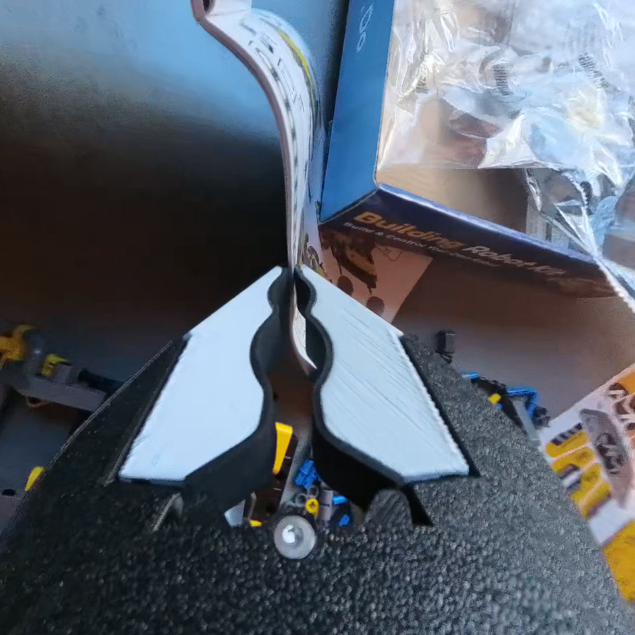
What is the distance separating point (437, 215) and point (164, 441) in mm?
155

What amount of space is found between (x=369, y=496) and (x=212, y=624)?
0.035 meters

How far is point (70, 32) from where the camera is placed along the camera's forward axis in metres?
0.180

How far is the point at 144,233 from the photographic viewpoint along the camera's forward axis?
0.627ft

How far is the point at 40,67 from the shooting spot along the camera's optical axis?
6.92 inches

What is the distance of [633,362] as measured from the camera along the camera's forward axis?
30.3 centimetres

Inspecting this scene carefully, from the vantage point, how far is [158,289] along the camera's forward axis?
193mm

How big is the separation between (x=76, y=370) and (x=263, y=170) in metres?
0.147

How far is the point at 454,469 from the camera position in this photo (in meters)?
0.068

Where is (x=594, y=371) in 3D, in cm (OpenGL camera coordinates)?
(20.9, -3.9, -29.0)

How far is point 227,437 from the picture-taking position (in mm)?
70

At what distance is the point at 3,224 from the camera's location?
17.0 cm

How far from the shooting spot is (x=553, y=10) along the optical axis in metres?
0.237

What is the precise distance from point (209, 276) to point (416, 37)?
205 millimetres

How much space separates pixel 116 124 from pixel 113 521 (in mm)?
206

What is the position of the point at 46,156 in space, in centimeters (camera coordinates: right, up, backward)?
(-14.2, 8.4, -17.7)

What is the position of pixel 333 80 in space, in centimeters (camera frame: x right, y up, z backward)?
(0.9, 15.5, -23.1)

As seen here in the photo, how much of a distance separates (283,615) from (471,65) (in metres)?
0.310
